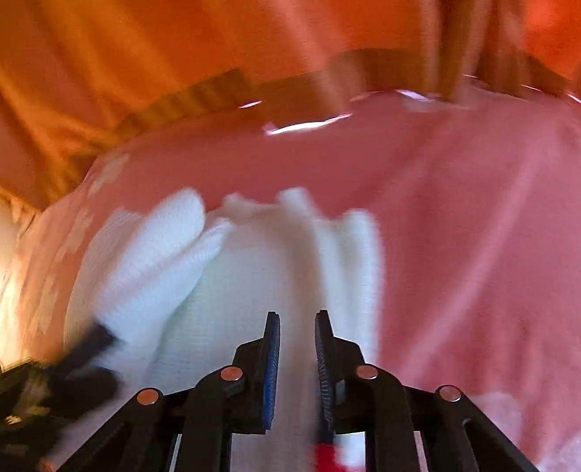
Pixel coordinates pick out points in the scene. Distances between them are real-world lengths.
The Euclidean distance from the spot at pixel [196, 90] to the spot at pixel [359, 90] measures 10.4 in.
The spot at pixel [249, 327] has a depth from the camera of 7.4 in.
The real-world distance between the spot at pixel [364, 116] and the spot at pixel [339, 119] is approximately 1.4 in.
From the viewpoint of this photo, the spot at pixel [339, 119] is 13.5 in away.
Of the spot at pixel [364, 116] and the spot at pixel [449, 149], the one nearer the lens is the spot at pixel [449, 149].
In this image, the depth of the spot at pixel [359, 90] is roughly 12.6 in.
In camera coordinates, the spot at pixel [397, 295] has a depth of 7.7 in.
The distance between the lens and the spot at pixel [196, 90] is 15.6 in.
